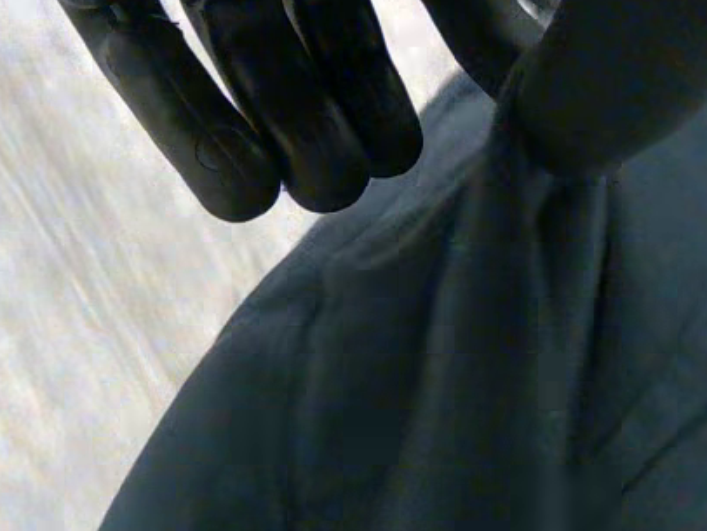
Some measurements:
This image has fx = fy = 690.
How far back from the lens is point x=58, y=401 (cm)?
59.7 cm

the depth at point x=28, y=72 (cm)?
58.4 cm

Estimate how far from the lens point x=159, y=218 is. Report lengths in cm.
63.7 cm

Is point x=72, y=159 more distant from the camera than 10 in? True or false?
true

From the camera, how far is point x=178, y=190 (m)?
0.644 m

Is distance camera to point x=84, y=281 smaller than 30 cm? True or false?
false

